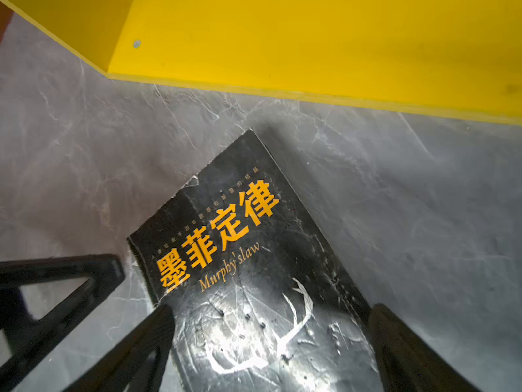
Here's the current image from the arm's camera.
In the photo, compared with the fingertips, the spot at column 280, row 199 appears higher.
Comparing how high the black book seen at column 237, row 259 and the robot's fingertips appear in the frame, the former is higher.
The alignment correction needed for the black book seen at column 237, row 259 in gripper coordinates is 2 cm to the left and 3 cm down.
